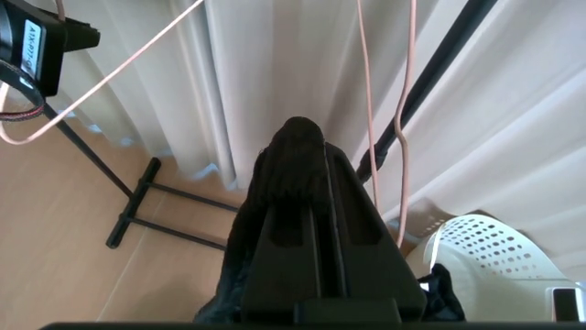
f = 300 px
What's the 3D distance the surface at (x=190, y=129) to the surface at (x=529, y=144)? No need to be exact.

around 39 inches

Tell me the distance from the viewpoint to the surface at (x=220, y=42). No need to be exact.

around 24 inches

What's the camera's distance to the surface at (x=190, y=129)? No need to be exact.

around 42 inches

